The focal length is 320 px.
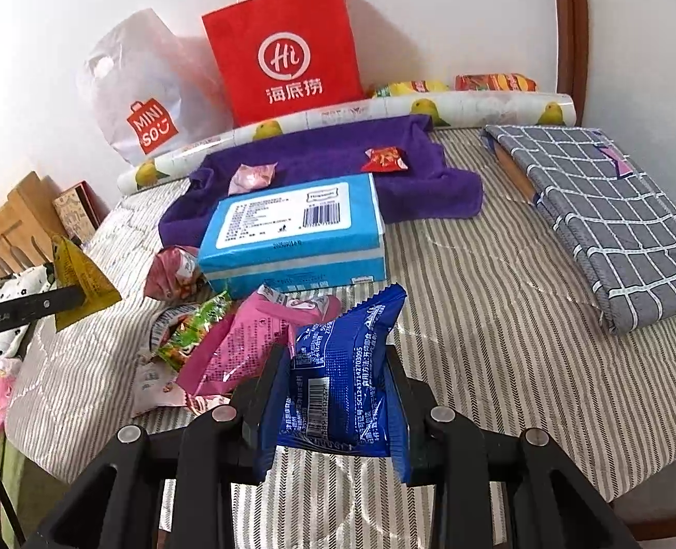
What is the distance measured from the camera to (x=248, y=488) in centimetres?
17.0

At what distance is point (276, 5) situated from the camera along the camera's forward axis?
1.152 ft

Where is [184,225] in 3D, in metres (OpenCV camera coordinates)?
(-0.175, -0.055, 0.332)

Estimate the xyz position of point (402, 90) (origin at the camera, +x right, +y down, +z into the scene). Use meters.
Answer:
(0.116, -0.329, 0.496)

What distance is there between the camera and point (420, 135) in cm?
39.0

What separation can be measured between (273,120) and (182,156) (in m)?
0.173

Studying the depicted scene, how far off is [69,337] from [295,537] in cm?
35.5

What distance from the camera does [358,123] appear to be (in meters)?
0.448

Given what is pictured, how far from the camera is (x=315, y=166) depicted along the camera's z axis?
1.420 feet

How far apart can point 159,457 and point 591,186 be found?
1.418 ft

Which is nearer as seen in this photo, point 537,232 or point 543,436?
point 543,436

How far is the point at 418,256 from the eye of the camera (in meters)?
0.284

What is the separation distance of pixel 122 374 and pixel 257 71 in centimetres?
47.7

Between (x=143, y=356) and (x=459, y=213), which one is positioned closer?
(x=143, y=356)

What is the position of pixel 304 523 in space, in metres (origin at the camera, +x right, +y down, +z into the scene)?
(-0.020, 0.153, 0.152)

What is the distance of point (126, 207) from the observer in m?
0.503

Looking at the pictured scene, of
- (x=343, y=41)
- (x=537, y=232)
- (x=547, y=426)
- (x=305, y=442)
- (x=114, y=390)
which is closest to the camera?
(x=305, y=442)

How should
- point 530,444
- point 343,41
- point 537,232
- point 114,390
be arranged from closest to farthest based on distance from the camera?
point 530,444
point 114,390
point 537,232
point 343,41

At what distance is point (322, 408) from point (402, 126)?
430mm

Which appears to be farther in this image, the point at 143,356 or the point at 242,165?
the point at 242,165

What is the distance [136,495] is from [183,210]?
385 mm

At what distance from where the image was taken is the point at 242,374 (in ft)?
0.584

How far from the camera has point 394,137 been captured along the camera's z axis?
43.0cm
